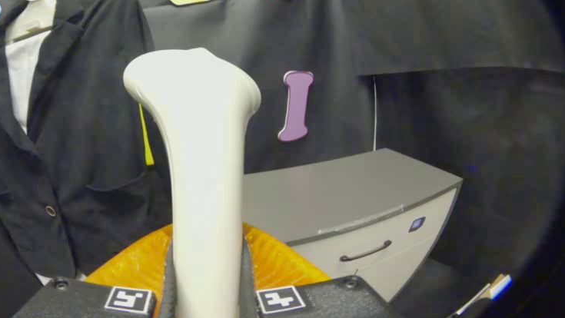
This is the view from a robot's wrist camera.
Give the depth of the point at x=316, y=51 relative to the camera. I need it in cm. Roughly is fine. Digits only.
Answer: 86
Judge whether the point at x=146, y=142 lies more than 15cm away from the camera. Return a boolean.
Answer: true
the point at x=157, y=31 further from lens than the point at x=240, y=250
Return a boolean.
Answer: true
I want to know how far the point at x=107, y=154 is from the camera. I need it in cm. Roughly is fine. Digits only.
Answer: 30
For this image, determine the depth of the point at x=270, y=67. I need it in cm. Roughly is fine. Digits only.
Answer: 81
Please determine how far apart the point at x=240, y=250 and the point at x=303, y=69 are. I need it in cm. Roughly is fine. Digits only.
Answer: 86
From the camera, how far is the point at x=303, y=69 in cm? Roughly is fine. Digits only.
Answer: 86
